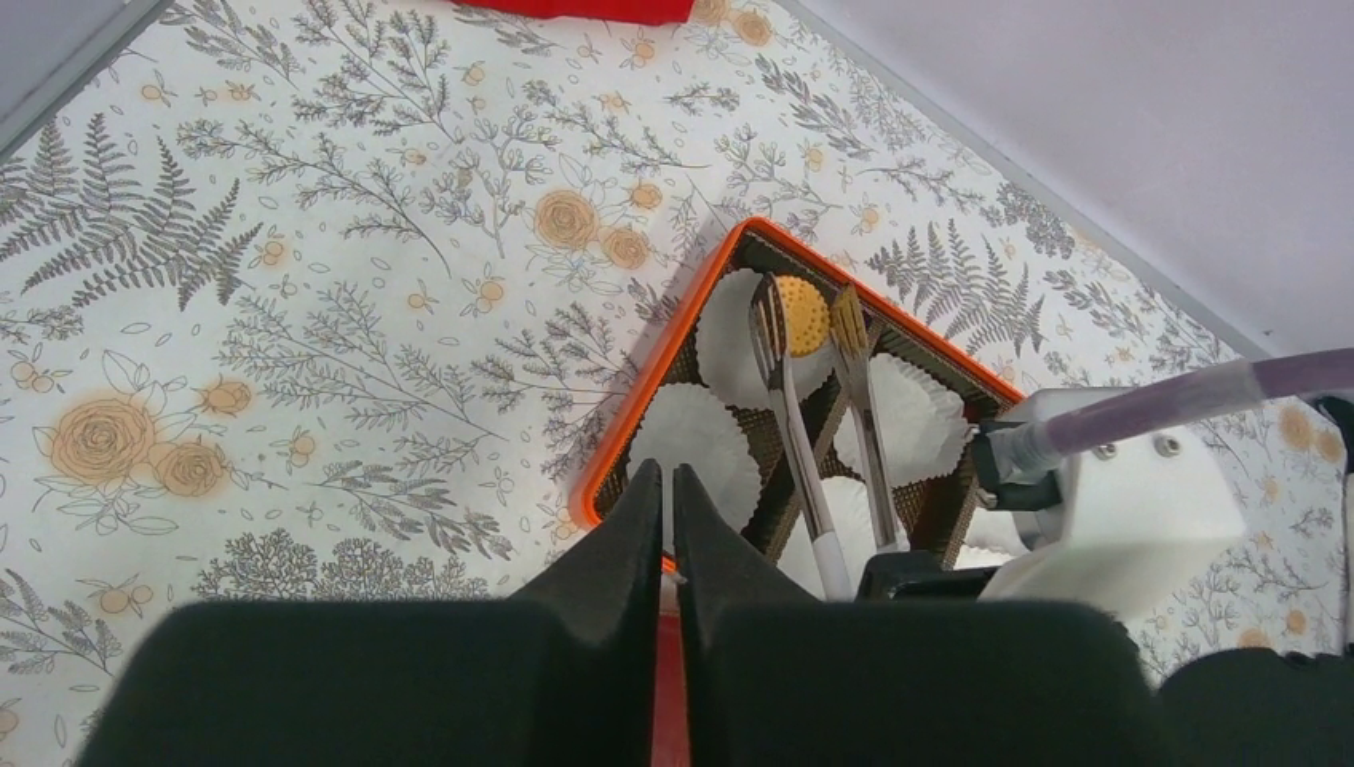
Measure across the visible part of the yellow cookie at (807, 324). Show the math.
True size ≈ 4.5 cm
Edges: (799, 279), (812, 351)
Size in the image = √((812 - 799)² + (351 - 279)²) = 73 px
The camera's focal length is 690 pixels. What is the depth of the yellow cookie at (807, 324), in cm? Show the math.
Depth = focal length × true size / size in the image = 690 × 4.5 / 73 = 42.5 cm
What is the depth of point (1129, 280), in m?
0.563
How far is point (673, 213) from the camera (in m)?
0.448
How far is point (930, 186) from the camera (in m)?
0.518
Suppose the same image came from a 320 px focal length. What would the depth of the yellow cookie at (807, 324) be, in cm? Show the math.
Depth = focal length × true size / size in the image = 320 × 4.5 / 73 = 19.7 cm
